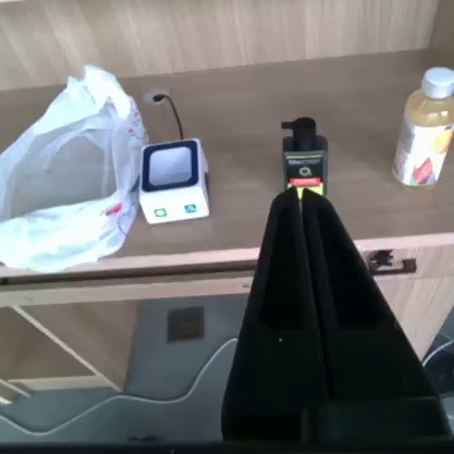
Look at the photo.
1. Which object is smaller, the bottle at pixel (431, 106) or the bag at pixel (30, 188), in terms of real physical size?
bottle
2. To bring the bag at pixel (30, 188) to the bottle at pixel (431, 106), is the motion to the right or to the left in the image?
right
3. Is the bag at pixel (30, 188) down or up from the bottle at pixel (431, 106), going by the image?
down
